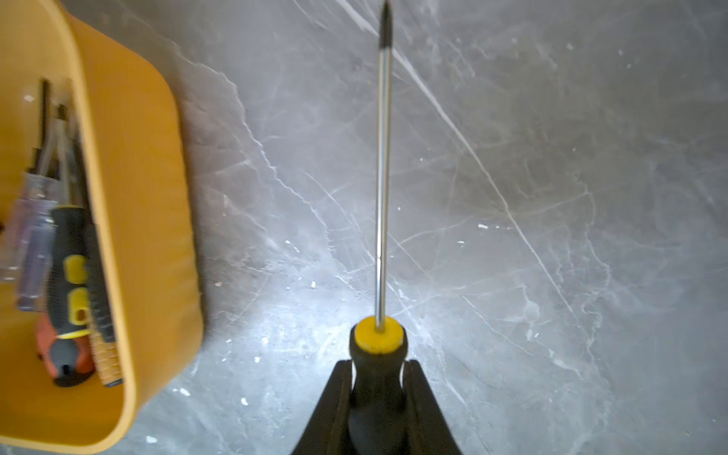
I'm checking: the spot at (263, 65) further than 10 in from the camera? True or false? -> False
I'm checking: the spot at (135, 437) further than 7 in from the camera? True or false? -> True
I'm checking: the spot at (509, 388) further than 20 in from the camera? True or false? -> False
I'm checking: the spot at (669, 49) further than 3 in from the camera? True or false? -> True
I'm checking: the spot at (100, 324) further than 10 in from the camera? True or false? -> False
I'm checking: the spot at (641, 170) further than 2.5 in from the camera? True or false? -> True
